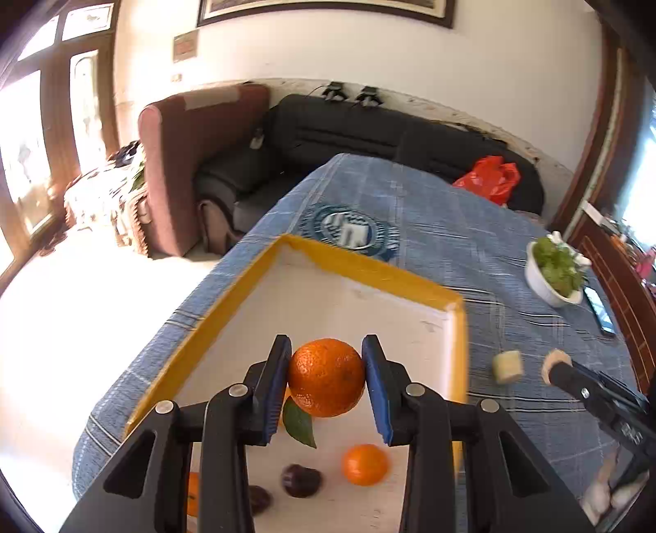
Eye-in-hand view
Prompt: Where along the depth axis is point [290, 80], counting from the camera, in cm? Return JSON.
Response: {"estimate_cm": 135.0}

Prompt: Give a pixel on an orange, and its distance along the optical axis in cm. Return JSON.
Response: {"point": [326, 376], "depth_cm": 9.7}

Prompt: Checking: how far is the yellow tray at [371, 271] from my camera right now, in cm? Return JSON.
Response: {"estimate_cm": 28.3}

Prompt: Does point [412, 300] or point [138, 224] sit farther from the camera? Return JSON.
Response: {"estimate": "point [138, 224]"}

